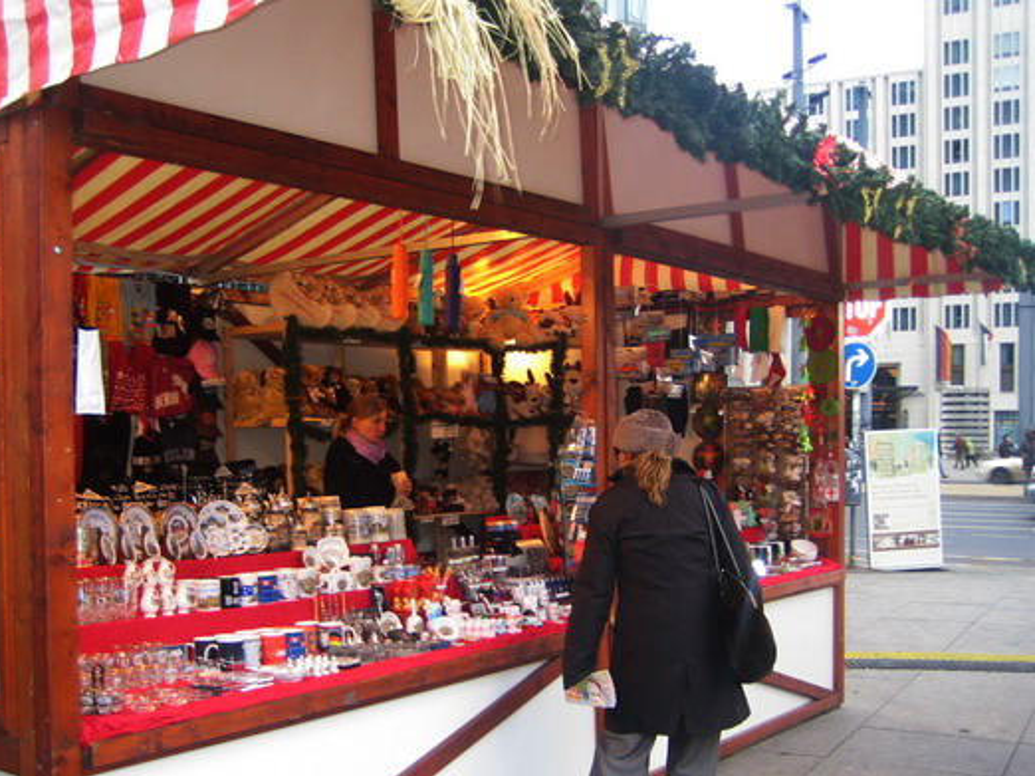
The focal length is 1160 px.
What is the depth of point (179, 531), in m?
4.887
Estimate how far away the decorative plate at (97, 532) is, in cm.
464.8
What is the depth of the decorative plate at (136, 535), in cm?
474.6
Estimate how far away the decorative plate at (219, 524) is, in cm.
496.9
